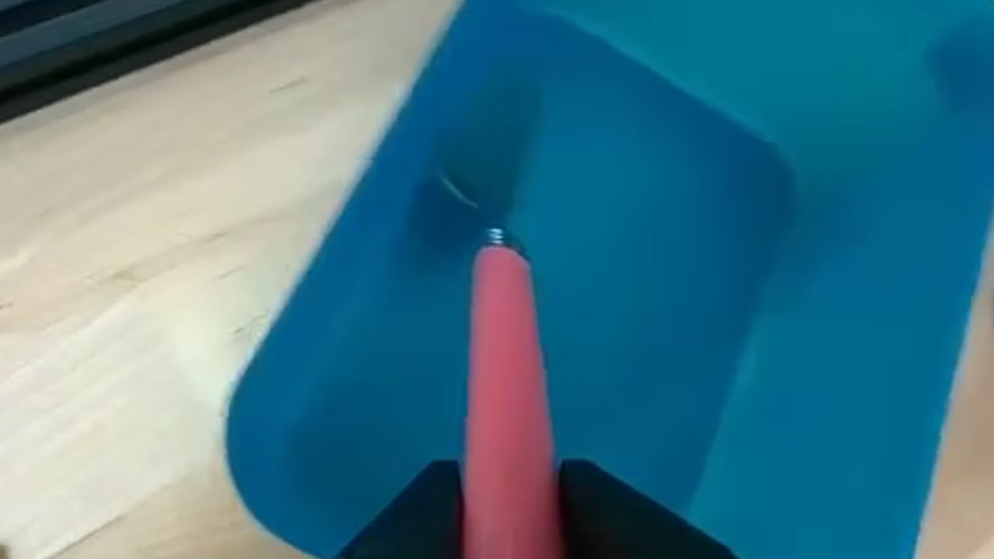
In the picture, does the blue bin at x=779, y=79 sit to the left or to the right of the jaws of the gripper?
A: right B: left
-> A: right
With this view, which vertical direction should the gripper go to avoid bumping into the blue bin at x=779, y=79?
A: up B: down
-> B: down
